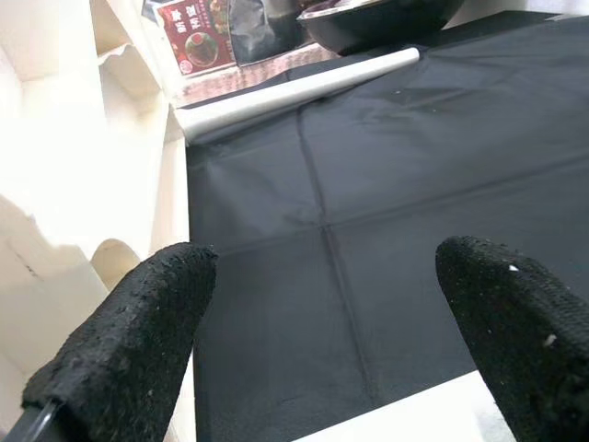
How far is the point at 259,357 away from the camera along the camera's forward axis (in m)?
0.216

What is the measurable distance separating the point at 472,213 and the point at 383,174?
9.1 centimetres

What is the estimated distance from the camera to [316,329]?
0.219 metres

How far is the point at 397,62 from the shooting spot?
0.496 m

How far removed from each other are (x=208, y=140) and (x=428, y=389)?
1.270 ft

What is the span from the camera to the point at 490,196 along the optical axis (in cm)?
27.6

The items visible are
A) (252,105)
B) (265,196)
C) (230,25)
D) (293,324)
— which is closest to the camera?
(293,324)

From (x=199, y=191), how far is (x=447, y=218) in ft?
0.778

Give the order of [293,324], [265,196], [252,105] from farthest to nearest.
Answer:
1. [252,105]
2. [265,196]
3. [293,324]

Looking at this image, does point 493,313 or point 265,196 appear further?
point 265,196

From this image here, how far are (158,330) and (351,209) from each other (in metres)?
0.249

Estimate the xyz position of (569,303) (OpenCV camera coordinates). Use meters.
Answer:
(0.047, 0.014, 0.064)

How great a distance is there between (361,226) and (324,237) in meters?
0.029

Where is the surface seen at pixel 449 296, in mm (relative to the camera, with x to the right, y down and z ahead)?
(40, 20, 98)

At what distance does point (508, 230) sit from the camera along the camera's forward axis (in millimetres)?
244

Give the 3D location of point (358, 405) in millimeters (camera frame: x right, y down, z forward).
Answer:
(29, 88, 176)

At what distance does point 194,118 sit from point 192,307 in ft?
1.337

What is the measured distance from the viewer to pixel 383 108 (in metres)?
0.433

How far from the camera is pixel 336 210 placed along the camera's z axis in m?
0.310

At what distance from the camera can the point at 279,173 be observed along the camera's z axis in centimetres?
37.4

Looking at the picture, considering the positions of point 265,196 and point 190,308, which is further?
point 265,196

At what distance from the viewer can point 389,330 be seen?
0.202 m

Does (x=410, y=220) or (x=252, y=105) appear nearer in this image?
(x=410, y=220)
